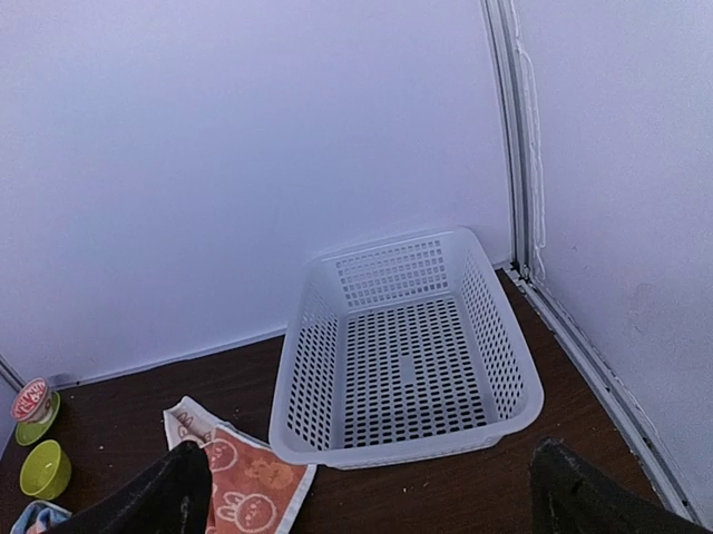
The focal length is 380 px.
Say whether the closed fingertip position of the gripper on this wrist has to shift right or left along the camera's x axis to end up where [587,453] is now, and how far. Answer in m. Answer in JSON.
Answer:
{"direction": "right", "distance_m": 0.242}

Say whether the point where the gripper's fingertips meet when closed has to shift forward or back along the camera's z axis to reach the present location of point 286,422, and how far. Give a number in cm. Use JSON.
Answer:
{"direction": "forward", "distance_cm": 26.6}

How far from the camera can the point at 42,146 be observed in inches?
16.67

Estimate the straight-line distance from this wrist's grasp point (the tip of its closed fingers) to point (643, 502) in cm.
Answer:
6.9

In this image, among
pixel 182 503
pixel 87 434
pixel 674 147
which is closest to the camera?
pixel 182 503

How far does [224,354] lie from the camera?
61.7 cm

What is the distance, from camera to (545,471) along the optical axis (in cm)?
8.1

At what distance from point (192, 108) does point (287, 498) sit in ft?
1.650

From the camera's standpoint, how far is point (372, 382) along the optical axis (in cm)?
49.1

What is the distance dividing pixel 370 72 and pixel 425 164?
156mm

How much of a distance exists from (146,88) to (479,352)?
0.579m

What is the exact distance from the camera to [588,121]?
0.356m

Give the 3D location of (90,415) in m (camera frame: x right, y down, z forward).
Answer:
(-0.519, 0.289, 0.553)

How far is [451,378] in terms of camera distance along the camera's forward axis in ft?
1.503

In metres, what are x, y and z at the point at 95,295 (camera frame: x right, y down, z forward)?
(-0.485, 0.056, 0.568)

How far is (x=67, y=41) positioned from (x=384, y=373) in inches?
26.06

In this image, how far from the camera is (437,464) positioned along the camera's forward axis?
1.223 ft

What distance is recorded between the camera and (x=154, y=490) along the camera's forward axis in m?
0.065

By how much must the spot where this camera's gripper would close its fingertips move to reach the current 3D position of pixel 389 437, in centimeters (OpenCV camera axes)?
(3.0, 14.8, 31.9)

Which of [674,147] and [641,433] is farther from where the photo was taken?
[641,433]

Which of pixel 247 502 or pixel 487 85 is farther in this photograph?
pixel 487 85

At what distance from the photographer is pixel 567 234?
1.612ft

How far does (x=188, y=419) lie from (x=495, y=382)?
43.9 centimetres

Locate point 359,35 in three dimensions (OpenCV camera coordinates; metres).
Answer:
(-0.004, -0.300, 0.432)

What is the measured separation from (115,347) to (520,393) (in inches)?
27.97

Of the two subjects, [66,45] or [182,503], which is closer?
[182,503]

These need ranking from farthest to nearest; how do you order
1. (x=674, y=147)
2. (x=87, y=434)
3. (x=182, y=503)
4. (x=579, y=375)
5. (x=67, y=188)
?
(x=87, y=434) > (x=67, y=188) > (x=579, y=375) > (x=674, y=147) > (x=182, y=503)
